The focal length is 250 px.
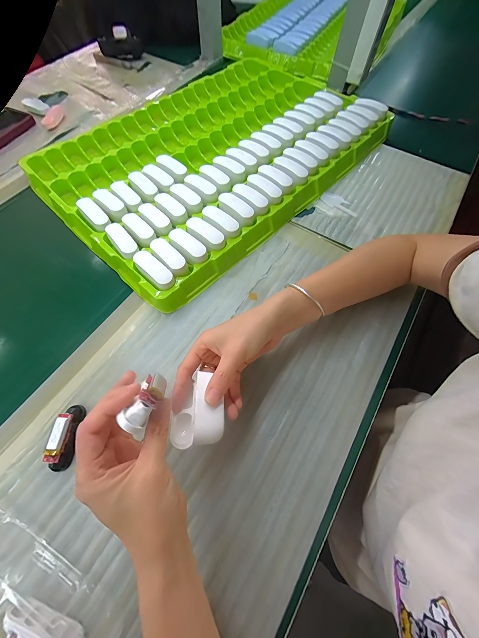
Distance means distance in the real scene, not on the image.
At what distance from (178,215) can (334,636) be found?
1347mm

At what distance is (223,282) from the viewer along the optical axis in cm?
35.3

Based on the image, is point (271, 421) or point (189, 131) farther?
point (189, 131)

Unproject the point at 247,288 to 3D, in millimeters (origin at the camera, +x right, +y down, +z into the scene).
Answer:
(11, -43, 345)

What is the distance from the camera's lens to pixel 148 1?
0.666m

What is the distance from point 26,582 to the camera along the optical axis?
215 millimetres

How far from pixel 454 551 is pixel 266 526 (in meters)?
0.143

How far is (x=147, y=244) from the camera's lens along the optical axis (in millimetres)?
340

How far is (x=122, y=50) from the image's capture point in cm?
62.2

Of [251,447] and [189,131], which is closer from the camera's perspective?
[251,447]

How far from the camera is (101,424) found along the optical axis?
0.560ft

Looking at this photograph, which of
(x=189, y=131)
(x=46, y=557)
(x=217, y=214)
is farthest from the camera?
(x=189, y=131)

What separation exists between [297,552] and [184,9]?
110.0 centimetres

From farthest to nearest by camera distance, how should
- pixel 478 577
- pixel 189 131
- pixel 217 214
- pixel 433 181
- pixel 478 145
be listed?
pixel 478 145 > pixel 189 131 > pixel 433 181 > pixel 217 214 > pixel 478 577

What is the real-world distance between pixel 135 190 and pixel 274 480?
1.455ft

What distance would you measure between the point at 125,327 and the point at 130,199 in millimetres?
206

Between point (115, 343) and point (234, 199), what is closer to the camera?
point (115, 343)

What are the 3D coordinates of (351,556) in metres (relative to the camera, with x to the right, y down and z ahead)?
(0.152, 0.322, 0.334)

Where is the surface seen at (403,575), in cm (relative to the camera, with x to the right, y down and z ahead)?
(12.7, 19.8, 19.1)

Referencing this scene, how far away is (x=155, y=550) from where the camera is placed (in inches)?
6.53

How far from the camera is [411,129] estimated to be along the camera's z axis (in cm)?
56.5

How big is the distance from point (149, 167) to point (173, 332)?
0.290m

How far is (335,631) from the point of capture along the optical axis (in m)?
0.826
